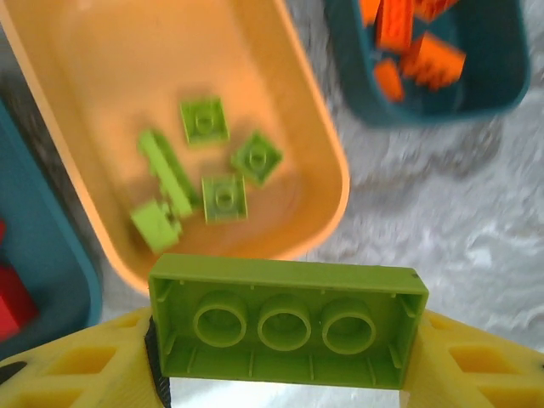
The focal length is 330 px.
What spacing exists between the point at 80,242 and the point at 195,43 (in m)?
0.18

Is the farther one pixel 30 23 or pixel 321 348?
pixel 30 23

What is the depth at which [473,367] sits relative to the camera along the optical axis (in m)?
0.06

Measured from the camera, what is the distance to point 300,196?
0.910 feet

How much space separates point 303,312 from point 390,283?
0.86 inches

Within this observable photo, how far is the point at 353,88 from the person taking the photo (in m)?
0.28

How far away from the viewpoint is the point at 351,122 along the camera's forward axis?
0.31 m

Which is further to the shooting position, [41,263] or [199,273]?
[41,263]

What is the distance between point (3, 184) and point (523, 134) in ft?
1.60

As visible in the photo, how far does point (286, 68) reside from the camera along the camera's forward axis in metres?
0.24

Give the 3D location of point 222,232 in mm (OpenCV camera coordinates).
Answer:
(-43, 22, 267)

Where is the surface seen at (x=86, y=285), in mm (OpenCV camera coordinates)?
(-137, 58, 239)

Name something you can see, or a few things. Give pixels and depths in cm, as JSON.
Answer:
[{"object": "oblong green brick", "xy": [289, 319], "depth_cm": 8.6}, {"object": "orange tub", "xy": [337, 183], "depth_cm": 23.6}]

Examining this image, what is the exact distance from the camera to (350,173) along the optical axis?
1.006 ft

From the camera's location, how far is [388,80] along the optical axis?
0.29 m

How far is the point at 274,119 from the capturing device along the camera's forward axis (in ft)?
0.92

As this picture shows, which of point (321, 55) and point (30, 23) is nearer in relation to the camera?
point (30, 23)

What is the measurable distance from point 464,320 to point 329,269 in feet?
1.07
